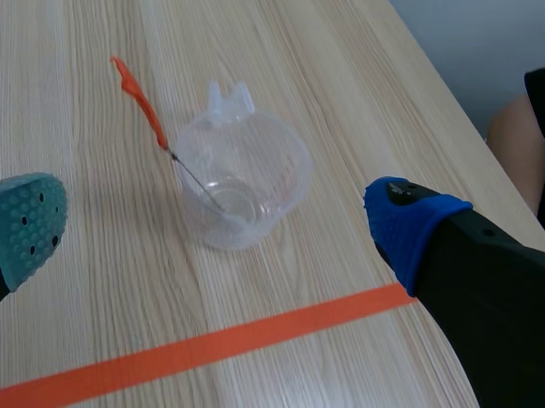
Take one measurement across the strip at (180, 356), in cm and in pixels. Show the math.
Actual size ~ 1.9 cm
Edges: (177, 342), (184, 370)
Apparent size = sqrt((184 - 177)**2 + (370 - 342)**2) = 29 px
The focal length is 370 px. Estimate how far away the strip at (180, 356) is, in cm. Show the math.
Distance = focal length * actual size / apparent size = 370 * 1.9 / 29 = 24.2 cm
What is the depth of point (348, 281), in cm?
32.0
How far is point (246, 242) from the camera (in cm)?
29.3
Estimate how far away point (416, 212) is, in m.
0.091
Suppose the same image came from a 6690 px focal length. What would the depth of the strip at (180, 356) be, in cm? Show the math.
Distance = focal length * actual size / apparent size = 6690 * 1.9 / 29 = 438.3 cm
